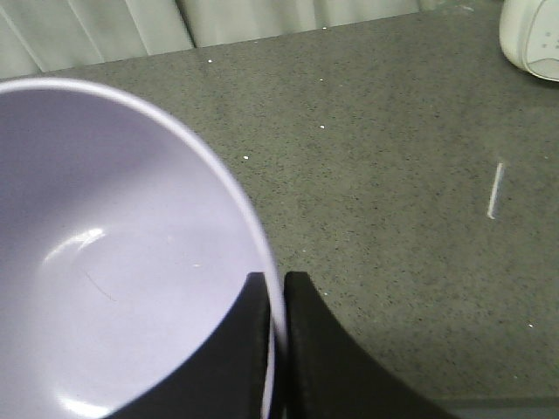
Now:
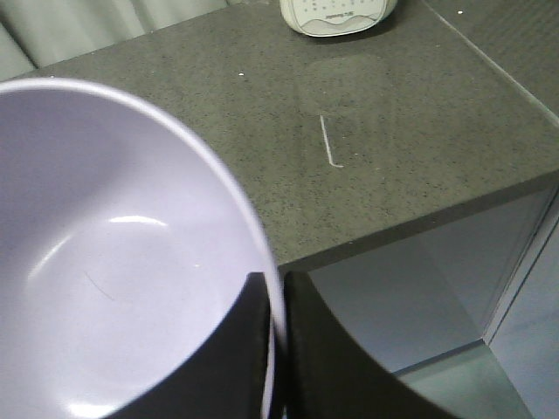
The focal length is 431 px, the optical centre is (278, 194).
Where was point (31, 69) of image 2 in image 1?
[189, 47]
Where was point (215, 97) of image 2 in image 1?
[395, 129]
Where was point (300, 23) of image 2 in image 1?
[529, 58]
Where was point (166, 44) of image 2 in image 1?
[340, 47]
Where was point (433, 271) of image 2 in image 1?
out of view
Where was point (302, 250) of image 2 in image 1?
[503, 391]
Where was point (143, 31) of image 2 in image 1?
[315, 27]
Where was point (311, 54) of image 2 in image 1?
[529, 98]
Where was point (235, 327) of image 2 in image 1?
on the gripper
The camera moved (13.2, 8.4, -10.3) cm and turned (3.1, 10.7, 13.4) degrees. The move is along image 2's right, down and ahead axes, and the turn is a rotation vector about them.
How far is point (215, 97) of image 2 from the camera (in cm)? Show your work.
In image 1: (395, 129)
Lens distortion: small
Corrected for the turn = (395, 129) rotated by (-3.1, -10.7, -13.4) degrees = (297, 139)
Parallax in x = 297 - 215 = 82 px
Pixels from centre = 297 - 278 = 19 px
Depth = (focal length × move right - pixels from centre × move ahead) / parallax = (431 × 13.2 - 19 × (-10.3)) / 82 = (5689.2 - (-195.7)) / 82 = 5884.9 / 82 = 71.8 cm
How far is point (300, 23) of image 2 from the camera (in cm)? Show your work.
In image 1: (529, 58)
Lens distortion: small
Corrected for the turn = (529, 58) rotated by (-3.1, -10.7, -13.4) degrees = (397, 52)
Parallax in x = 397 - 300 = 97 px
Pixels from centre = 397 - 278 = 119 px
Depth = (focal length × move right - pixels from centre × move ahead) / parallax = (431 × 13.2 - 119 × (-10.3)) / 97 = (5689.2 - (-1225.7)) / 97 = 6914.9 / 97 = 71.3 cm
